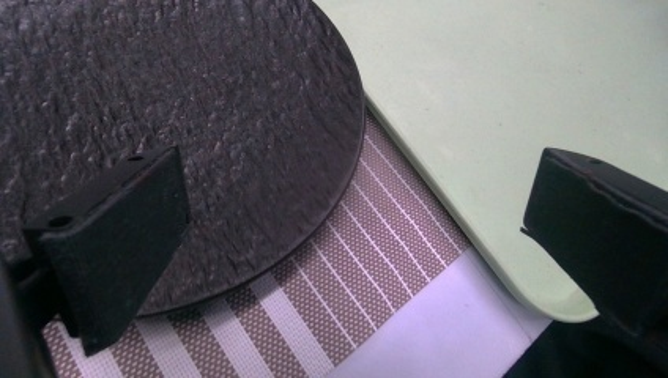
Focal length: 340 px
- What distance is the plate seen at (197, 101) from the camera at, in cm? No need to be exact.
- 18 cm
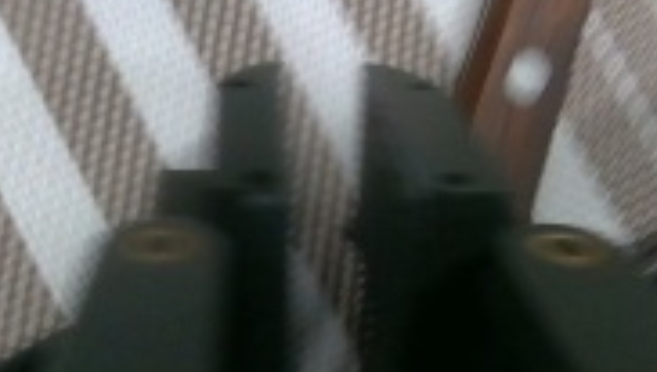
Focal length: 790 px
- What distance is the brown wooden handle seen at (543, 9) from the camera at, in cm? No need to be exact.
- 11 cm
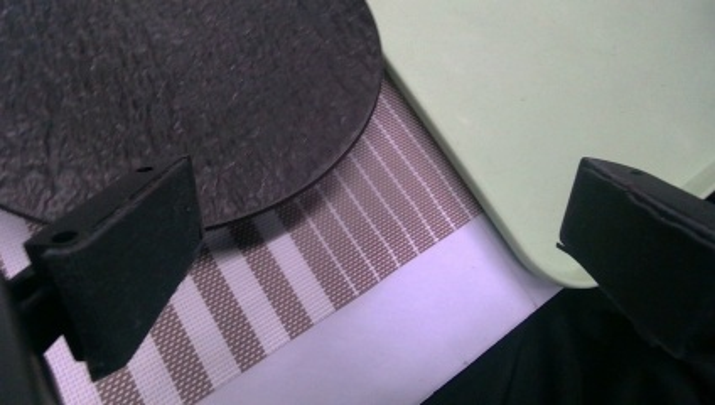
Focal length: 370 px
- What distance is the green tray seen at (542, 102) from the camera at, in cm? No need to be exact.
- 24 cm
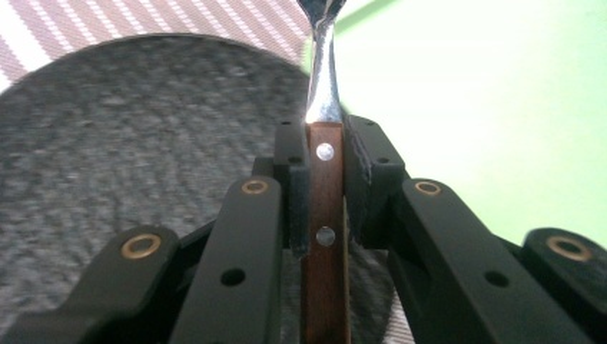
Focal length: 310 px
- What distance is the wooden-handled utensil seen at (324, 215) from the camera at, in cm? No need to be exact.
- 10 cm
